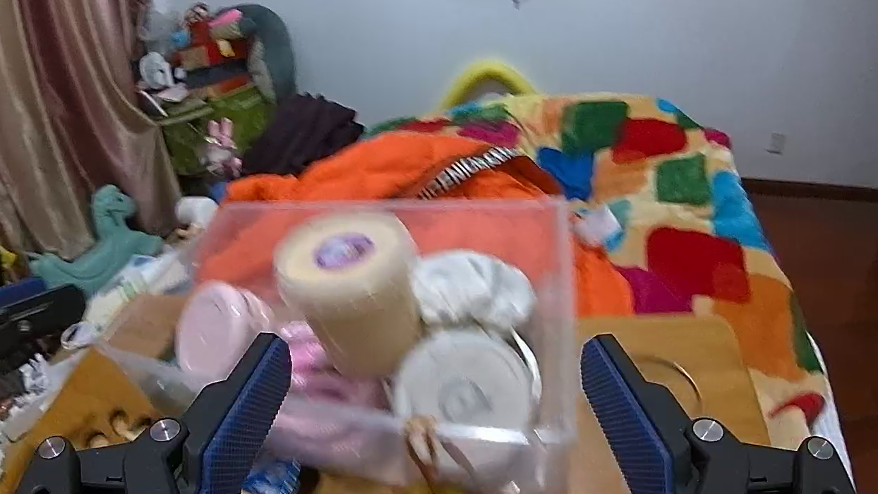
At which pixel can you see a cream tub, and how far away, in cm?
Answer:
(349, 288), 18 cm
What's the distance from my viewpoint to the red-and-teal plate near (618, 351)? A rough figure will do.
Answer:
Red-and-teal plate not visible.
